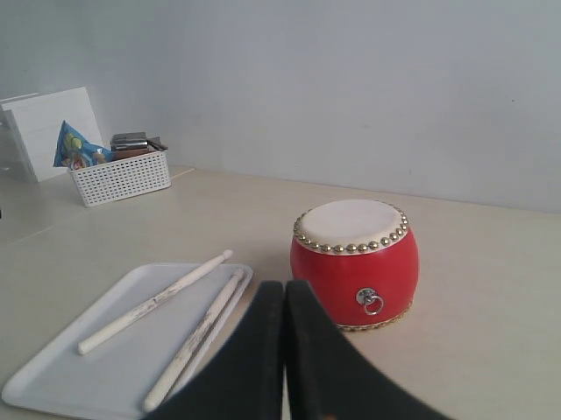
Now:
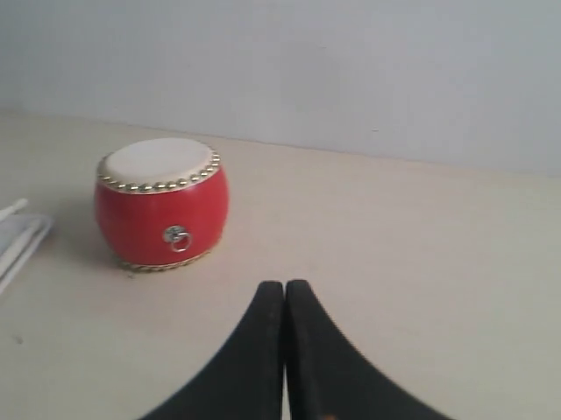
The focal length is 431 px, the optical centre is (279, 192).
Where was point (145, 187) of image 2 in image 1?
[339, 249]
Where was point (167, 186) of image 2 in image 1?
[359, 249]
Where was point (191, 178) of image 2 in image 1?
[382, 242]
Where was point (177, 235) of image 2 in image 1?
[369, 298]
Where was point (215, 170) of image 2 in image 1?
[404, 233]
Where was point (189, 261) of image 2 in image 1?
[382, 324]
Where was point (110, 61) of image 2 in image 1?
[298, 125]
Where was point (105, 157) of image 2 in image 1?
[299, 218]
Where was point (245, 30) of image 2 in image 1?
[430, 87]
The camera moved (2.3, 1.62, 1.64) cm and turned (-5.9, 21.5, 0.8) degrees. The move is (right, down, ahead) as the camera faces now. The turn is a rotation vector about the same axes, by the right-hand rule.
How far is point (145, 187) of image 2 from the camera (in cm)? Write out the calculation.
Same point in image 1: (339, 249)
Lens distortion: small
Corrected for the turn = (339, 249) rotated by (5.9, -21.5, -0.8) degrees = (175, 205)
Parallax in x = 175 - 145 = 30 px
Pixels from centre = 175 - 279 = -104 px
Depth = (focal length * move right - pixels from centre * move ahead) / parallax = (431 * 2.3 - (-104) * 1.64) / 30 = (991.3 - (-170.56)) / 30 = 1161.86 / 30 = 38.7 cm
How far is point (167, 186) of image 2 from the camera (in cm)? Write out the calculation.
Same point in image 1: (359, 249)
Lens distortion: small
Corrected for the turn = (359, 249) rotated by (5.9, -21.5, -0.8) degrees = (196, 204)
Parallax in x = 196 - 167 = 29 px
Pixels from centre = 196 - 279 = -83 px
Depth = (focal length * move right - pixels from centre * move ahead) / parallax = (431 * 2.3 - (-83) * 1.64) / 29 = (991.3 - (-136.12)) / 29 = 1127.42 / 29 = 38.9 cm
